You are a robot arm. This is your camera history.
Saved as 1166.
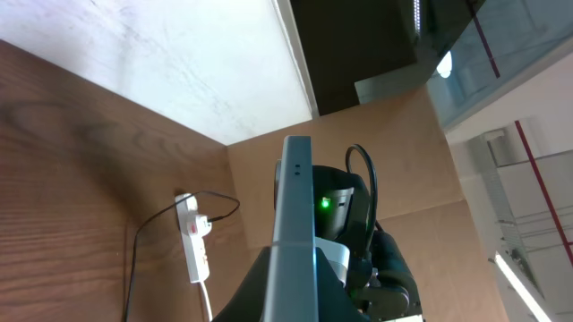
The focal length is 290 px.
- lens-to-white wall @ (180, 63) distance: 539 mm.
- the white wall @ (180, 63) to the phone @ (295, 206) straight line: 531 mm.
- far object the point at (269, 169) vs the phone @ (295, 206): The point at (269, 169).
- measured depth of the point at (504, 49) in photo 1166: 2490 mm.
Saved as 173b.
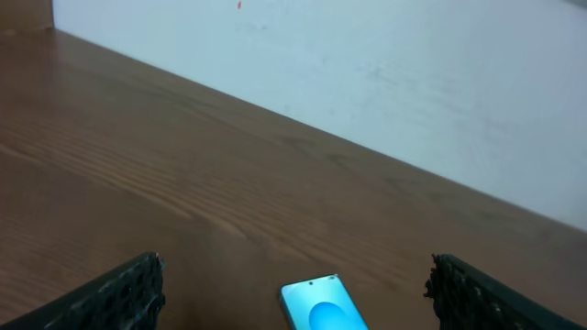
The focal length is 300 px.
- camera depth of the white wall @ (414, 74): 551 mm.
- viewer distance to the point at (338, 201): 430 mm.
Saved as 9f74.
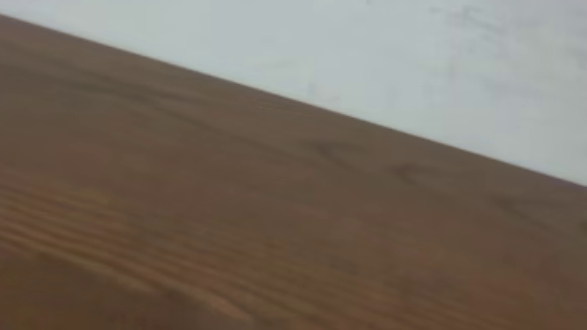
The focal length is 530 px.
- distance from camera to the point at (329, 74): 606 mm.
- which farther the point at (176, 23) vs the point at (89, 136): The point at (176, 23).
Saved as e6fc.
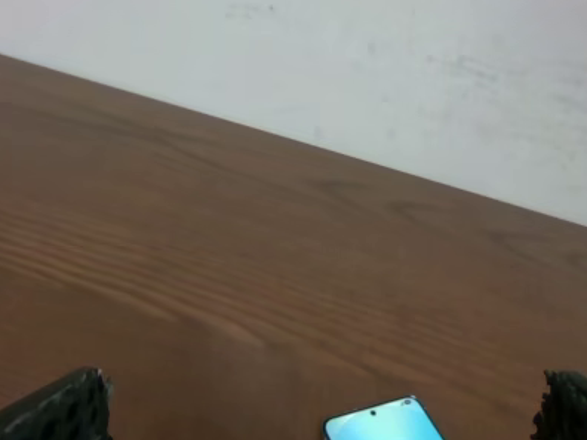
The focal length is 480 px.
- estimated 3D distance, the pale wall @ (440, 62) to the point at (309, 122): 172 mm.
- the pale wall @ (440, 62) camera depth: 546 mm.
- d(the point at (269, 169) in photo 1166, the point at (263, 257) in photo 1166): 1016 mm.
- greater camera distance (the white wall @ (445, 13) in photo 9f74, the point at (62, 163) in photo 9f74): The white wall @ (445, 13) in photo 9f74.
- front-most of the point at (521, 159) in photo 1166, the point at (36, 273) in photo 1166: The point at (36, 273) in photo 1166.
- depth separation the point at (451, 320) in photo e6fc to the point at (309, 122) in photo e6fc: 227 mm.
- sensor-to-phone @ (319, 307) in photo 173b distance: 266 mm.
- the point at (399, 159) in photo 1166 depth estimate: 980 mm.
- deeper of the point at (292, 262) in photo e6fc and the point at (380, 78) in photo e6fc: The point at (380, 78) in photo e6fc.
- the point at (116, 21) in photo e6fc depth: 594 mm.
